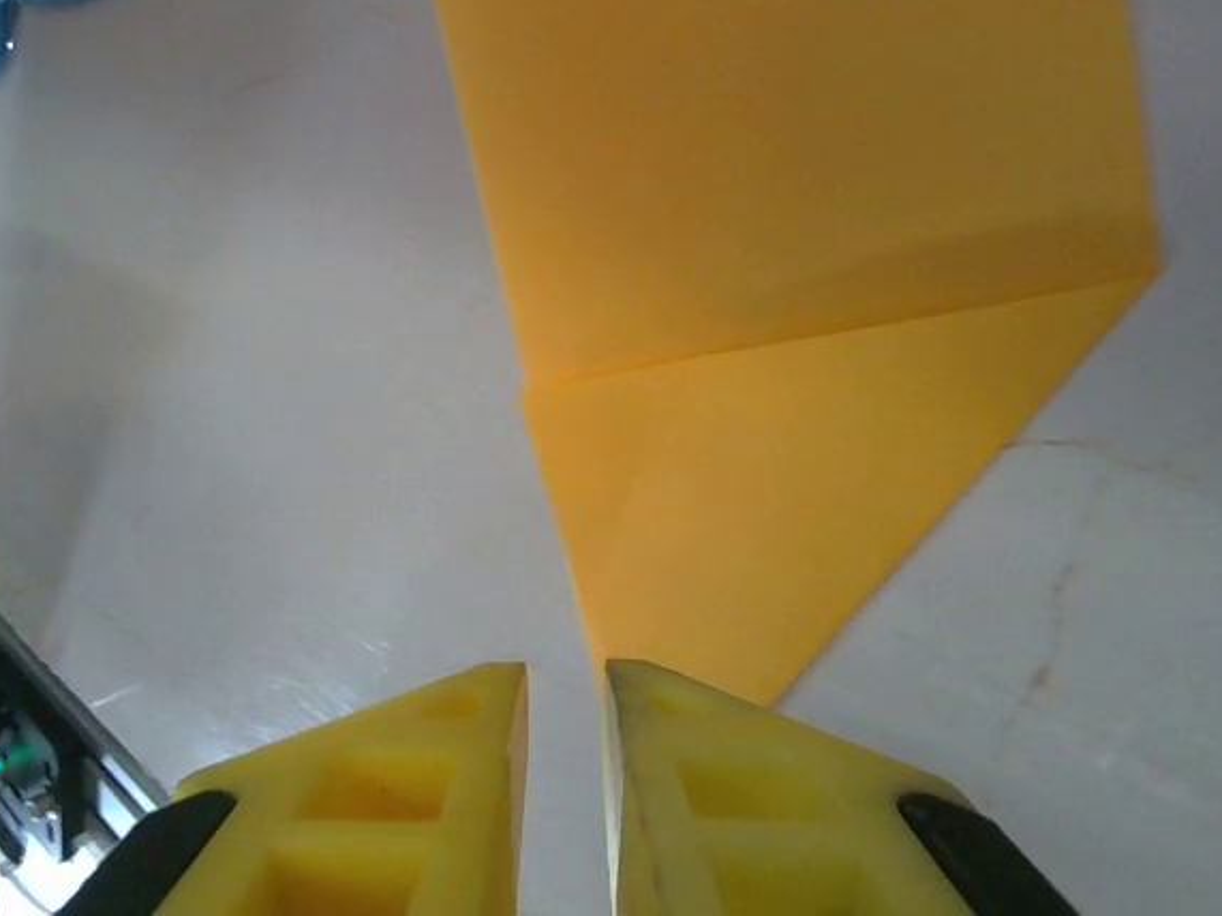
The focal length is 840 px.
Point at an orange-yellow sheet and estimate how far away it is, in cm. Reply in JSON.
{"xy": [769, 114], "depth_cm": 13.0}
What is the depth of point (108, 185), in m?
0.26
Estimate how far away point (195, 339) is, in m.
0.24
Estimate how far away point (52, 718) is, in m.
0.36
